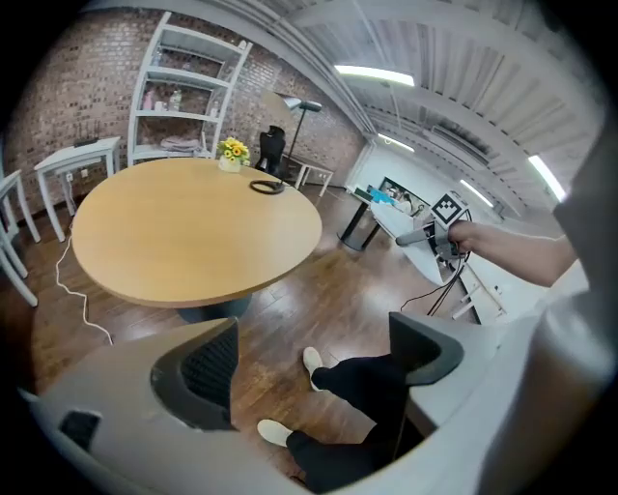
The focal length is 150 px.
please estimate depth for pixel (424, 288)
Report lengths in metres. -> 2.266 m.
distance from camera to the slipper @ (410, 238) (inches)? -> That's 13.1 in.
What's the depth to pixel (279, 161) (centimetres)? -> It's 213.8 cm away.
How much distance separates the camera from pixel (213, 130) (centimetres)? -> It's about 167.7 cm away.
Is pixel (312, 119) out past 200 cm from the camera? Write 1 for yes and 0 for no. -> 1
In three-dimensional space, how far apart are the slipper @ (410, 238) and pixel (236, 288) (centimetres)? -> It comes to 42.1 cm.
